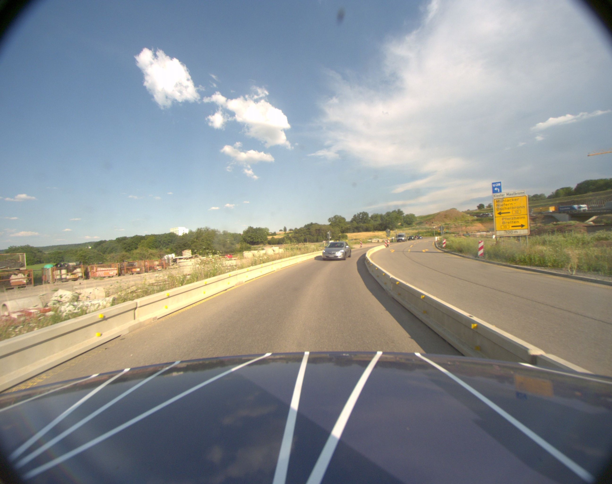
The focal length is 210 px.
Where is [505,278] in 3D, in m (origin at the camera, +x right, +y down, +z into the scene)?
(8.07, 1.38, 8.76)

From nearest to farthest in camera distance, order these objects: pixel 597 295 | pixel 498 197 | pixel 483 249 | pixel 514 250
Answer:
pixel 597 295 < pixel 514 250 < pixel 483 249 < pixel 498 197

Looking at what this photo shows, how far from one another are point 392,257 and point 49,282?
2404 cm

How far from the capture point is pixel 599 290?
660 cm

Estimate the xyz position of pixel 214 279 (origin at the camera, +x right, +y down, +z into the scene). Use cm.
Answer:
(-339, 129, 789)

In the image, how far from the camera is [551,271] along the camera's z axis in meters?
9.34

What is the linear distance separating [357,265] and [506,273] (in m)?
7.05

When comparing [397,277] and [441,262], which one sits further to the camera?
[441,262]

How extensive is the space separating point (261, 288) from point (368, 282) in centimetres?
406

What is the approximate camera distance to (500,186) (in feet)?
55.6

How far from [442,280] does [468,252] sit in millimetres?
13090

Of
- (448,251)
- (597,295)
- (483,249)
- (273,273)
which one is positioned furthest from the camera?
(448,251)

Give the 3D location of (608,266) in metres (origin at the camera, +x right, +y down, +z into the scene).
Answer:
(12.06, 0.90, 8.59)

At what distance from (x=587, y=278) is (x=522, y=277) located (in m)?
1.73

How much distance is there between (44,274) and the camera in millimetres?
14097

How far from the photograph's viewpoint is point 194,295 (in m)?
5.62

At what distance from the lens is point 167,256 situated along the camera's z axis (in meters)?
20.3

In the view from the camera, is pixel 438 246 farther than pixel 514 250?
Yes

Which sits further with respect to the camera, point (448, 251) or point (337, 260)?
point (448, 251)

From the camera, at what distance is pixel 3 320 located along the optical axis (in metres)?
5.43

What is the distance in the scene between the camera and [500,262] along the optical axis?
1225cm

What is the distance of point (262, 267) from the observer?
10.1m

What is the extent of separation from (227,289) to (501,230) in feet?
67.4
